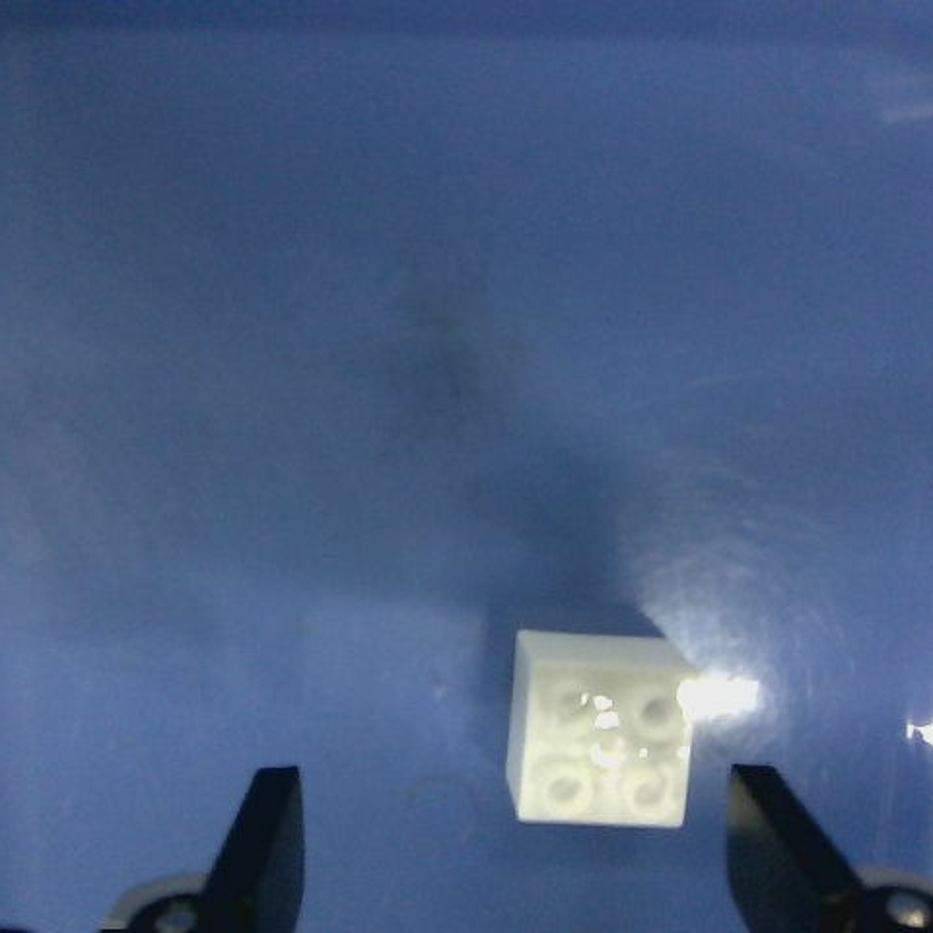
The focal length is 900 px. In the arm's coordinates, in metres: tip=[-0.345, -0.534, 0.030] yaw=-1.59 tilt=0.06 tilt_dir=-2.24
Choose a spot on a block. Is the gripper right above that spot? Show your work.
Block: pixel (599, 737)
Spot straight below the gripper: (509, 744)
Offset right in the image ≈ 0.017 m
Offset up in the image ≈ 0.002 m
Image right, in the arm's axes = (cos(yaw), sin(yaw)) = (cos(-1.59), sin(-1.59)) = (-0.019, -1.000)
Image up, in the arm's axes = (-sin(yaw), cos(yaw)) = (1.000, -0.019)
Move = offset right * image right + offset up * image up = 0.017 * (-0.019, -1.000) + 0.002 * (1.000, -0.019) = (0.002, -0.017) m
Target = tip + move = (-0.345, -0.534) + (0.002, -0.017) = (-0.343, -0.551) m
Distance to move = sqrt(0.002^2 + (-0.017)^2) = 0.017 m
Lined up (within 0.02 m)? 0.017 < 0.02, so yes
